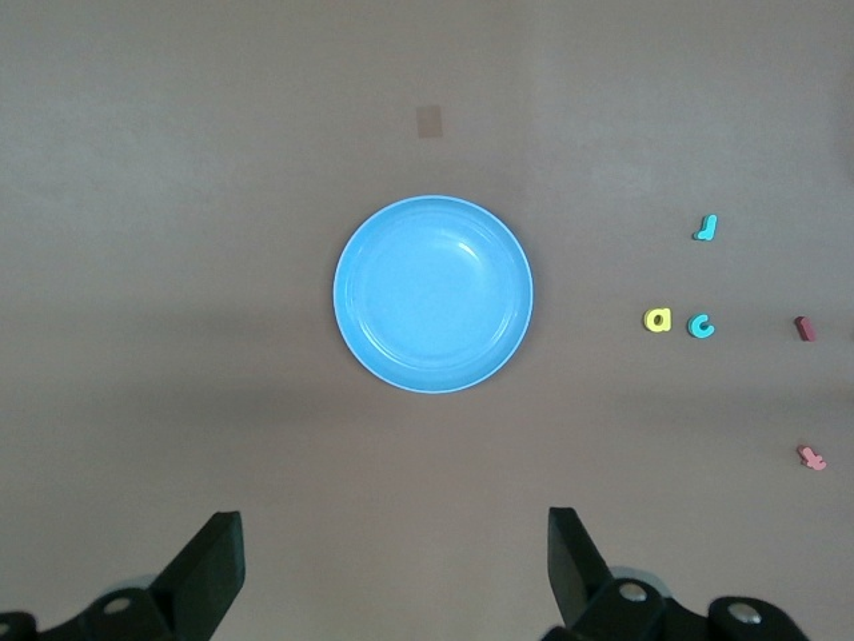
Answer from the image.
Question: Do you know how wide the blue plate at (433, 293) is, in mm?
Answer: 200 mm.

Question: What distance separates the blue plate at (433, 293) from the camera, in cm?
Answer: 53.5 cm.

